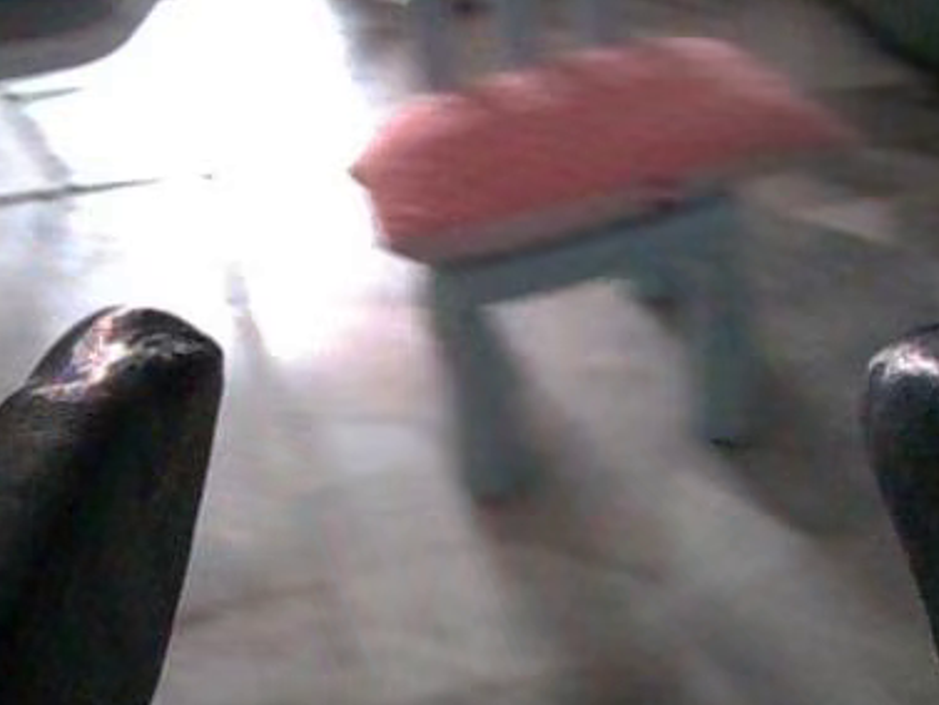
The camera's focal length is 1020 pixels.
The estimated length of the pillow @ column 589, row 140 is 0.390 meters.
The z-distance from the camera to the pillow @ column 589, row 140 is 0.893 meters.
